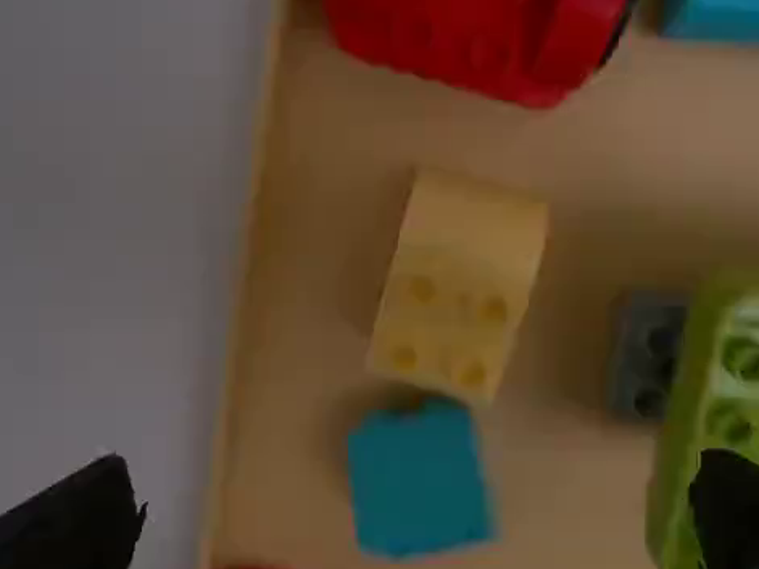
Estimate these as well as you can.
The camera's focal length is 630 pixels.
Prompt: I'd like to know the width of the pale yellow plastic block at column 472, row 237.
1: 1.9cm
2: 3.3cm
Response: 2

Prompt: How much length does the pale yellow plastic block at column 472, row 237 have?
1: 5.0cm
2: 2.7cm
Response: 1

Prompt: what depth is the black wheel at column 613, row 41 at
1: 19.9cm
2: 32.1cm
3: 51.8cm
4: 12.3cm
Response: 4

